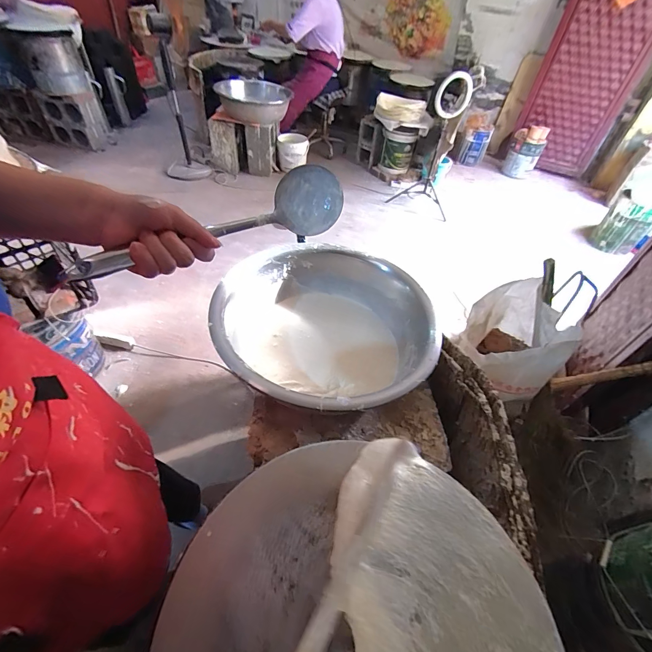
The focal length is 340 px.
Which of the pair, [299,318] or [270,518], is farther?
[299,318]

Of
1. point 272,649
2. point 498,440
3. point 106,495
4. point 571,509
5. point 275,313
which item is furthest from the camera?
point 571,509

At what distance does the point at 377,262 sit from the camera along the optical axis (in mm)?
930

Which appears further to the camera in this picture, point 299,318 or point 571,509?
point 571,509

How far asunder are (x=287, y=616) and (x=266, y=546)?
0.064 m

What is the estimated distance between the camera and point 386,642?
316 millimetres

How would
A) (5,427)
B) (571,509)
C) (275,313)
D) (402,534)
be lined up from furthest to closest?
1. (571,509)
2. (275,313)
3. (402,534)
4. (5,427)

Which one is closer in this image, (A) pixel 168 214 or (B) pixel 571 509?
(A) pixel 168 214

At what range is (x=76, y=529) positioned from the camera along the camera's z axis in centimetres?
40.3

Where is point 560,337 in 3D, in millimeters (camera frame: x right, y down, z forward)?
(651, 31, 944)

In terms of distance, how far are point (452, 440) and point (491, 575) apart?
563mm

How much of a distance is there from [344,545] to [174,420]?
1.231 m

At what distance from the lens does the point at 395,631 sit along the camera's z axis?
1.056 ft

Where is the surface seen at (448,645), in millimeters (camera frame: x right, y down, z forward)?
(115, 300, 319)

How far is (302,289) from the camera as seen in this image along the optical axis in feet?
3.276

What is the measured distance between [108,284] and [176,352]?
0.618m

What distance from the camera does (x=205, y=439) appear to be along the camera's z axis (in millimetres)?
1334

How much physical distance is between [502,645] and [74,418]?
0.539m

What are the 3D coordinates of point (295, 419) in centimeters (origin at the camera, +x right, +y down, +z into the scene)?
(-6.7, 20.3, 73.9)

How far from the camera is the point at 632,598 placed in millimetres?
747

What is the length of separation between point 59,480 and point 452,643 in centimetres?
44.1

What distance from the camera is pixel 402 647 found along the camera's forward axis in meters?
0.315

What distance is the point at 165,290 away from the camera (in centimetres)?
188.9
